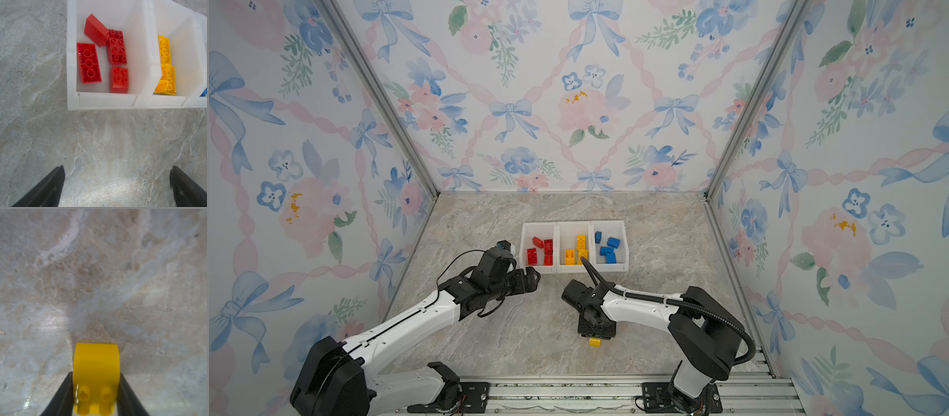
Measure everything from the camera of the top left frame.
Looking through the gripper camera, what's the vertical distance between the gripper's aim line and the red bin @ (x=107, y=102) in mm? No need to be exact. It's 12 mm up.
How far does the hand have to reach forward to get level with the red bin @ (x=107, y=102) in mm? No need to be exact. Close to 102 mm.
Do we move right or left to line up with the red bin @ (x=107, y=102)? From what I can see, left.
